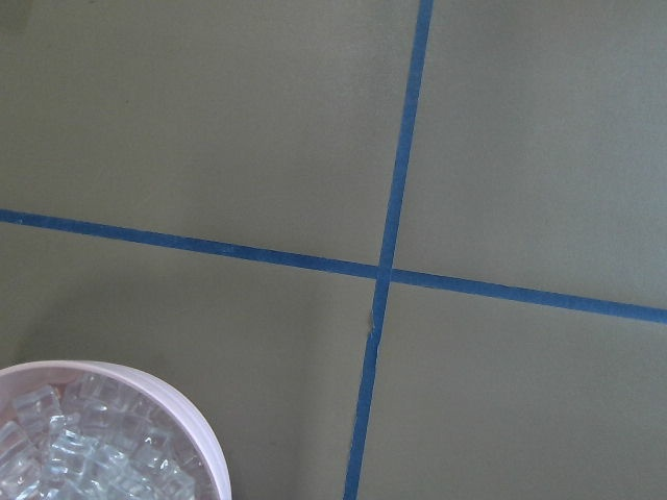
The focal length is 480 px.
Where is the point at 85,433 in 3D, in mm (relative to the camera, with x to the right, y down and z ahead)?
(-164, 123, 317)

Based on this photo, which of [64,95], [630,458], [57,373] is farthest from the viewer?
[64,95]

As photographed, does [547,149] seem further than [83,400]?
Yes

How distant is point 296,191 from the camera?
14.52 inches

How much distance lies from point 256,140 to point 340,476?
26.3 cm

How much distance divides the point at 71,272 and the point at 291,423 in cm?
20.8

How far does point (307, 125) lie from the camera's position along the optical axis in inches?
14.56

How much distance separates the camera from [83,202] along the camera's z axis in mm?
379

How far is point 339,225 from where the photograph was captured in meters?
0.366

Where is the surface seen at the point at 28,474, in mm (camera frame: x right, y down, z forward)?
(-204, 151, 320)

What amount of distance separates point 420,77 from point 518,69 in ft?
0.240

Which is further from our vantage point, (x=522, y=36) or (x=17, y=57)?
(x=17, y=57)

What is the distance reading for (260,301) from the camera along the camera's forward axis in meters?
0.368

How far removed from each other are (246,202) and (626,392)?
1.032 feet

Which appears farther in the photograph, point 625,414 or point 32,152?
point 32,152

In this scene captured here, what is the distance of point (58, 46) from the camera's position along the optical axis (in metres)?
0.384

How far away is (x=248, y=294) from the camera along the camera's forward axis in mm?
368

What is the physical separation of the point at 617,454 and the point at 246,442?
27.3 centimetres

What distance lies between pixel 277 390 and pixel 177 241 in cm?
13.8

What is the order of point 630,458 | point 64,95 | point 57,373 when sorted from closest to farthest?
point 57,373 → point 630,458 → point 64,95

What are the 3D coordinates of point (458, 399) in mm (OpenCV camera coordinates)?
(91, 112, 357)

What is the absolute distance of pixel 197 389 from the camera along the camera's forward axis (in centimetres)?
36.8

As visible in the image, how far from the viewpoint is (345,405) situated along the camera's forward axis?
36.1cm
